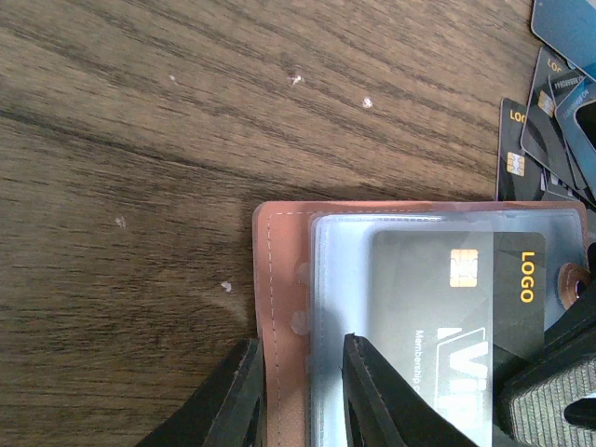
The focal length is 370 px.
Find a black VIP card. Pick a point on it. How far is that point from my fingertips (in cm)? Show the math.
Where the fingertips would meet: pixel (304, 359), depth ~ 9.5 cm
Black VIP card: pixel (543, 143), depth ~ 15.7 cm
Ahead = object depth - fingertip depth = 15.7 - 9.5 = 6.2 cm
Right of the fingertips ~ 10.5 cm
Down from the fingertips ~ -7.1 cm
Total distance = sqrt(ahead**2 + right**2 + down**2) = sqrt(6.2**2 + 10.5**2 + (-7.1)**2) = 14.1 cm
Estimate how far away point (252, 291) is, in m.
0.099
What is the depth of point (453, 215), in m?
0.112
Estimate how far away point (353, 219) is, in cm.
10.2
